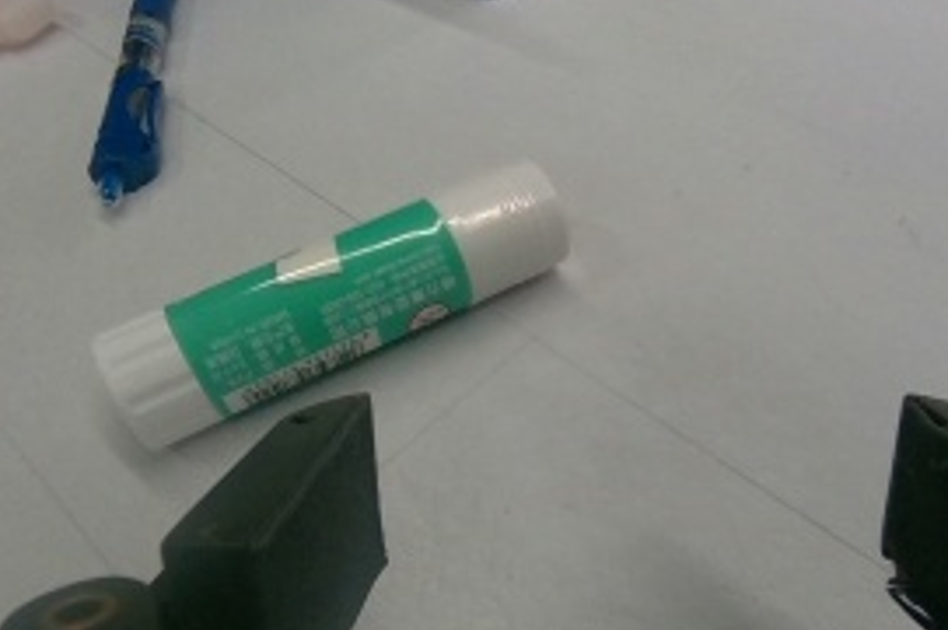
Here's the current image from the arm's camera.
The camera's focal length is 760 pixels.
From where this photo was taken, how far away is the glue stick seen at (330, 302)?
15.0 centimetres
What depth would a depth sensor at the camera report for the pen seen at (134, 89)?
22.3 centimetres
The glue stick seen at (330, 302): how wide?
2.4 centimetres
